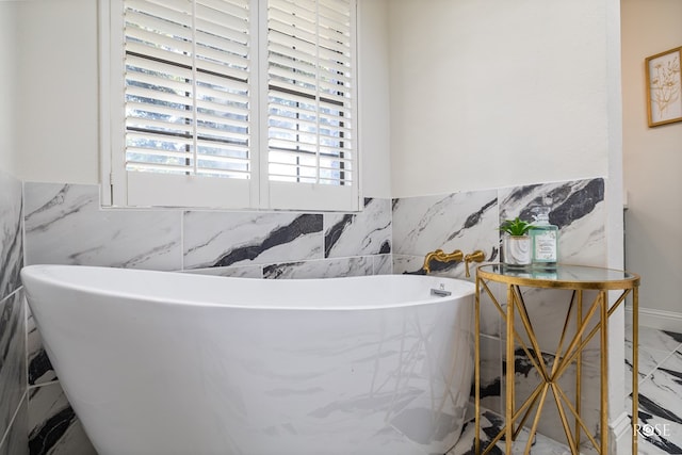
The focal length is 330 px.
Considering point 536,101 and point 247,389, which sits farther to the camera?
point 536,101

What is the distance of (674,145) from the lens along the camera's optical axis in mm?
2111

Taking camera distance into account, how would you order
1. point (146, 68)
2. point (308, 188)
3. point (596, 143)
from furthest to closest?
point (308, 188)
point (146, 68)
point (596, 143)

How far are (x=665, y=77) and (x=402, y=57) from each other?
1801mm

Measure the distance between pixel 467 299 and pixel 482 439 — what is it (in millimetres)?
560

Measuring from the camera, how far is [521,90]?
4.31ft

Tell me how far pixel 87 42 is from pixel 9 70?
30cm

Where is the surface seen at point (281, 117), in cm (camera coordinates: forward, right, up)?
(159, -29, 53)

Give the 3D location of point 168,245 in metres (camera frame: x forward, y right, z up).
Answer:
(1.36, -0.71, -0.08)

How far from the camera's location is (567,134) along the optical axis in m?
1.18

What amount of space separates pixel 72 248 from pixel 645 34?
3523 mm

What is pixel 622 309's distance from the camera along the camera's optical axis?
1.14 m

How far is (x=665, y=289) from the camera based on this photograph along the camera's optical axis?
2.16m

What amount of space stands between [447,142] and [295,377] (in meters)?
1.30

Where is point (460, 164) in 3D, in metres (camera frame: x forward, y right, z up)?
(1.55, 0.57, 0.30)

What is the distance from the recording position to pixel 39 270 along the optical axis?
916 millimetres

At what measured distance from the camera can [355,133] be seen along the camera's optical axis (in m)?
1.83

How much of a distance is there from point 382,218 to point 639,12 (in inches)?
91.8

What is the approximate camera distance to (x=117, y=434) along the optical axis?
802 mm

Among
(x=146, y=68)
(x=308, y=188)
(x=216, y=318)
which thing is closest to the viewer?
(x=216, y=318)

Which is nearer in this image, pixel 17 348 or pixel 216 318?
pixel 216 318

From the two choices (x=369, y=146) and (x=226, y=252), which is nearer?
(x=226, y=252)

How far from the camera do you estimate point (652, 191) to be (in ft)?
7.27
